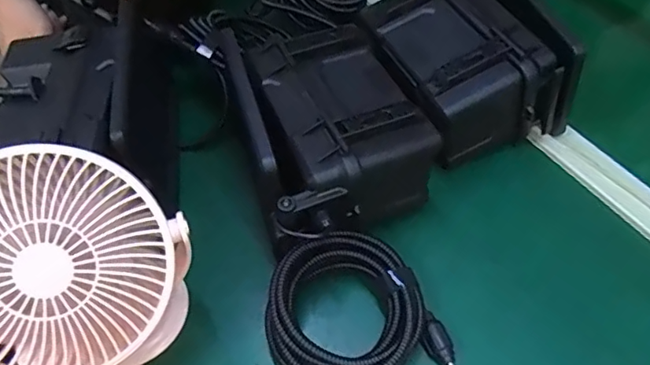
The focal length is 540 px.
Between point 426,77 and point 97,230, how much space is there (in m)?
0.29

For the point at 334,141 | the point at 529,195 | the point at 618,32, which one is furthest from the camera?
the point at 618,32

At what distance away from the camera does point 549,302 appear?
425mm

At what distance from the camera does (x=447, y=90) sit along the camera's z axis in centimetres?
44.1

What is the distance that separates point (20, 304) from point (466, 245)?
32.9 cm

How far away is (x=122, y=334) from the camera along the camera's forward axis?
0.35 meters

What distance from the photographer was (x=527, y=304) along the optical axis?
424 millimetres

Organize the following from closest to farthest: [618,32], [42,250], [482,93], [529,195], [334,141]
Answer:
[42,250], [334,141], [482,93], [529,195], [618,32]

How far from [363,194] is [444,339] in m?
0.12

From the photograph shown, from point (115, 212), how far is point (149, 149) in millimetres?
207

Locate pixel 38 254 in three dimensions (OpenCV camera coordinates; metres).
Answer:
(-0.174, 0.044, 0.326)

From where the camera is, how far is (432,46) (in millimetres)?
479

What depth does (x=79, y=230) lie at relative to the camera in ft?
1.09

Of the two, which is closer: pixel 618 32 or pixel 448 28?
pixel 448 28

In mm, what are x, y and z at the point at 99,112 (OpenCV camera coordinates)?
(-174, -54, 415)

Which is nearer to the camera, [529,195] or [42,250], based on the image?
[42,250]

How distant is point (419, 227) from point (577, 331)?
0.469 feet

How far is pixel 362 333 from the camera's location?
17.17 inches

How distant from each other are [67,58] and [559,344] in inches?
18.07

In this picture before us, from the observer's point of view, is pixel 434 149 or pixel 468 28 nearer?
pixel 434 149

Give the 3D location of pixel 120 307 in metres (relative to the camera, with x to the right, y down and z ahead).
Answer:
(-0.131, 0.080, 0.344)

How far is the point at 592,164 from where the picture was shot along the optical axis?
497mm

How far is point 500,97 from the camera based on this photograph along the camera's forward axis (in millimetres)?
450
